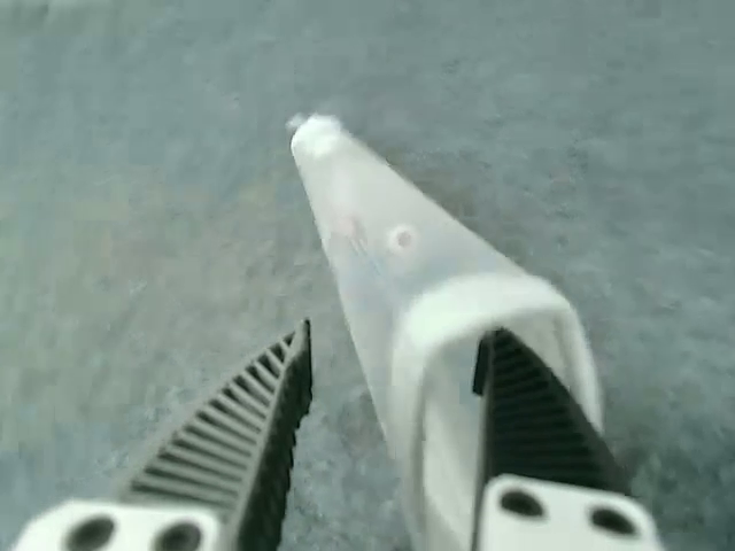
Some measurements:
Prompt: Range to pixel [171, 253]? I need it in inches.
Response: Pixel [171, 253] sits 12.3 in from the camera.

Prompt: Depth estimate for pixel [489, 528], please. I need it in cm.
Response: Seen from the camera, pixel [489, 528] lies at a depth of 6.9 cm.

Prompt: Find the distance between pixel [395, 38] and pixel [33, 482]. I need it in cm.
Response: The distance separating pixel [395, 38] and pixel [33, 482] is roughly 33.9 cm.

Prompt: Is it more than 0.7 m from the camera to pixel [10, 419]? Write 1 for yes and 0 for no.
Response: 0

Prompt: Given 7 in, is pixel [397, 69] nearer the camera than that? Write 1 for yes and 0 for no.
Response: 0

